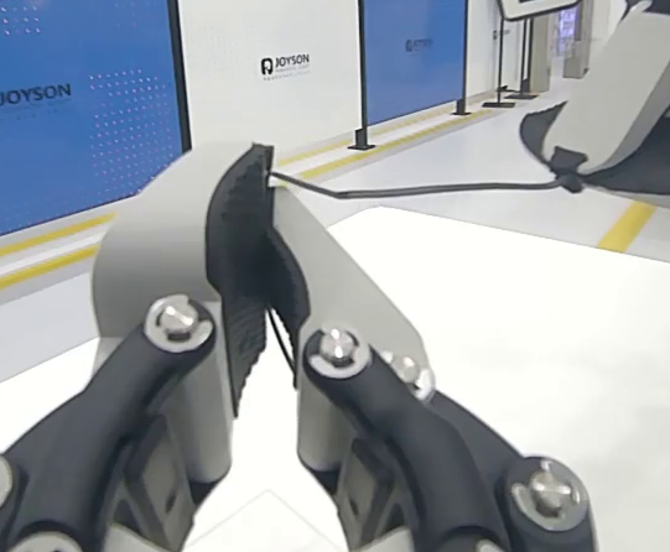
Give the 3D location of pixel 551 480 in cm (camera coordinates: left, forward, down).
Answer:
(-2.7, 8.1, 2.5)

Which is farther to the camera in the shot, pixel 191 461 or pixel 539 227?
pixel 539 227

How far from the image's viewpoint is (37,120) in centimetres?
199.5

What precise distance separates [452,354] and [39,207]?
6.685ft

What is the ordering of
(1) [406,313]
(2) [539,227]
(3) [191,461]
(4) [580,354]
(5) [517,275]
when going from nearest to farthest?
1. (3) [191,461]
2. (4) [580,354]
3. (1) [406,313]
4. (5) [517,275]
5. (2) [539,227]

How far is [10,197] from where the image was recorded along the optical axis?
6.574 feet

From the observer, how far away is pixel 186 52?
2.468m

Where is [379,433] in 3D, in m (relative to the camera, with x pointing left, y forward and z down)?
(-0.006, 0.083, 0.020)

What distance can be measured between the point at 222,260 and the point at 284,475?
0.289 m

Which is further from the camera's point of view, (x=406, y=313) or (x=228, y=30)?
(x=228, y=30)

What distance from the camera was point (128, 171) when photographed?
2.378 metres

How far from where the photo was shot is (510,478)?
0.264ft

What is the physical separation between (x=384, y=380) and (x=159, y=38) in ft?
8.318

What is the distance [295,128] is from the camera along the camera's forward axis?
314.4cm

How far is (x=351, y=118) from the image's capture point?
11.391ft

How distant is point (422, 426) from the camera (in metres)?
0.083

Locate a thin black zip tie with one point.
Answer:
(413,189)

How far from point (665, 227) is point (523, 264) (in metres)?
1.843
